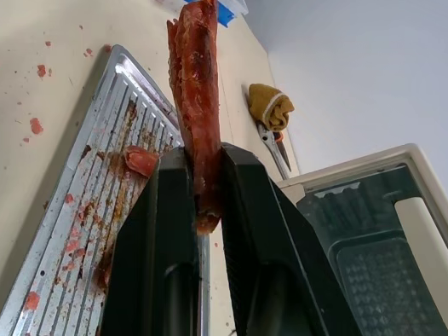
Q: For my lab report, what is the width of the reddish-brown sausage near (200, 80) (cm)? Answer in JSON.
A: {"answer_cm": 1.1}
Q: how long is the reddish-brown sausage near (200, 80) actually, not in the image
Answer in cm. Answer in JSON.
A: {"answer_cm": 7.0}
